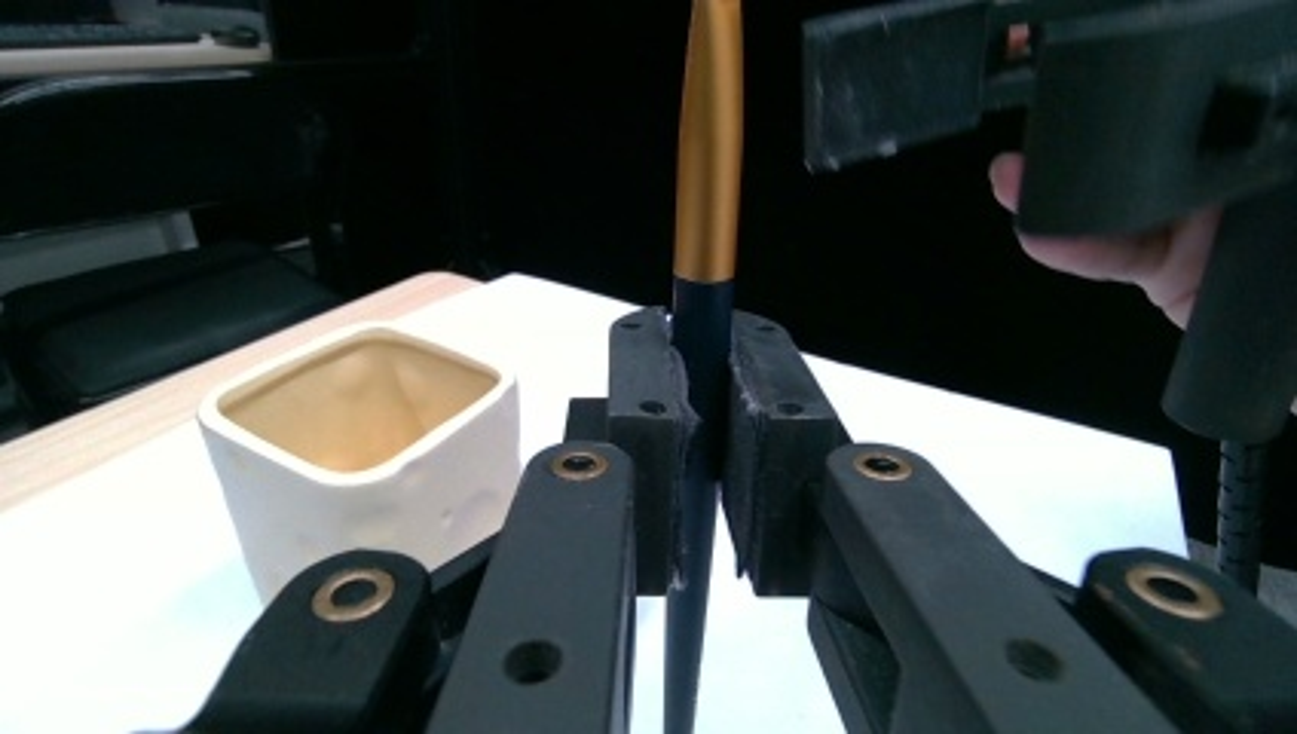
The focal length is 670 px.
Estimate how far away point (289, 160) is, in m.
0.91
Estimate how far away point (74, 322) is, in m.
0.92
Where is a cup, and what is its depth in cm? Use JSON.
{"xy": [362, 429], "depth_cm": 27.1}
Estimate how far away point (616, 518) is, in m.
0.07
